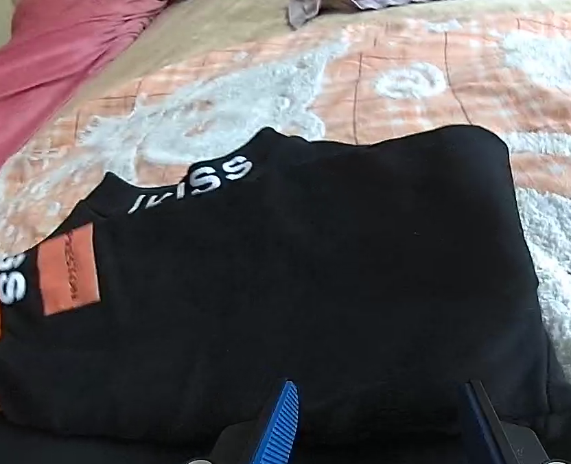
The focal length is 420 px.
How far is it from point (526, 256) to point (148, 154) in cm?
33.9

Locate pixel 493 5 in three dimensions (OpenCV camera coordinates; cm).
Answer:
(27.3, -33.9, 49.0)

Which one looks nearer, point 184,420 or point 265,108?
point 184,420

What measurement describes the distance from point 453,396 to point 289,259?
0.10 m

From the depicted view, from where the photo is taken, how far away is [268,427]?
93 millimetres

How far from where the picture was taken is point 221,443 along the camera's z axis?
3.45 inches

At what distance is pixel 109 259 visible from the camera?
238 mm

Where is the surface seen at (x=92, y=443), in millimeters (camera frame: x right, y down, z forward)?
(-94, 90, 161)

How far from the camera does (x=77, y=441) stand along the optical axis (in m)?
0.16

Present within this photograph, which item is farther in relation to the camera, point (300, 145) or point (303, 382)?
point (300, 145)

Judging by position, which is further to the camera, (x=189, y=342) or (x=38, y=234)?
(x=38, y=234)

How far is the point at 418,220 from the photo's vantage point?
18.0 cm

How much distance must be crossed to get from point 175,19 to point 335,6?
2.470ft

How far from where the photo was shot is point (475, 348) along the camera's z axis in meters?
0.13

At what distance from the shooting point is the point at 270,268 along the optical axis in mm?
202

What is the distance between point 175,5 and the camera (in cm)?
148.9

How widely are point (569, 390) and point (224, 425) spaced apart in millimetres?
126
